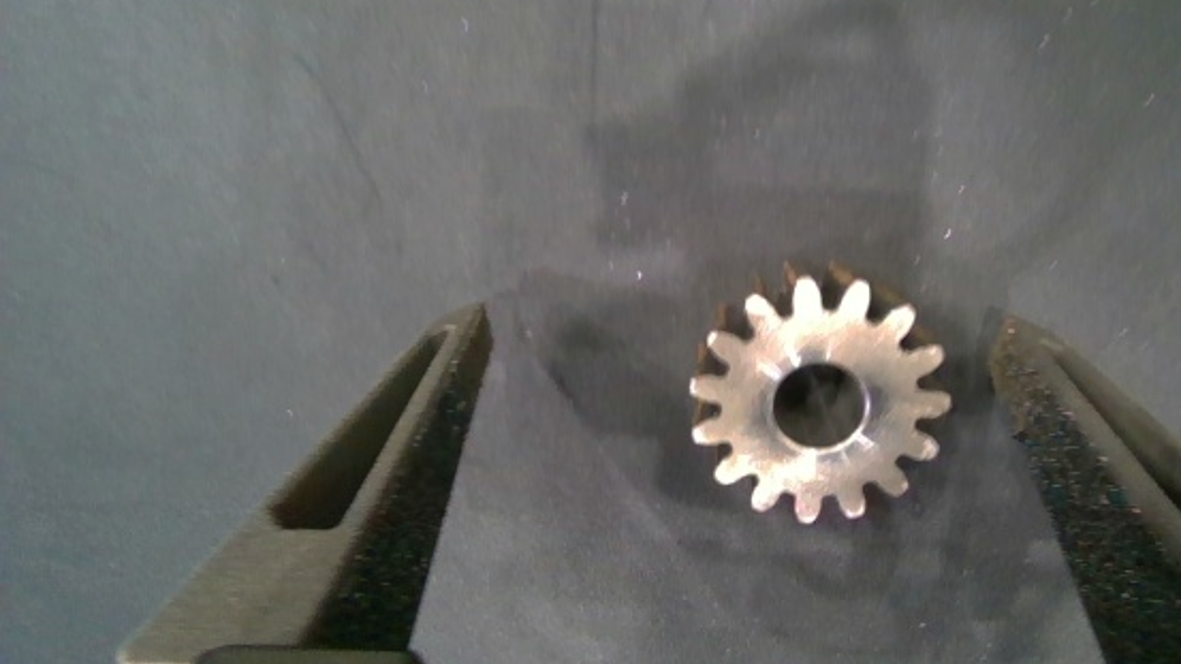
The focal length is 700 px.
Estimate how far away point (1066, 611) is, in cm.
15.0
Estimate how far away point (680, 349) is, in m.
0.139
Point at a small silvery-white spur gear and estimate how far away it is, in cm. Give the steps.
Location: (819, 398)
Edge pixels: (712, 403), (941, 392)
Apparent size = sqrt((941 - 712)^2 + (403 - 392)^2) = 229 px
True size ≈ 4.0 cm
Distance = focal length * true size / apparent size = 700 * 4.0 / 229 = 12.2 cm
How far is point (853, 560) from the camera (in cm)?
15.0
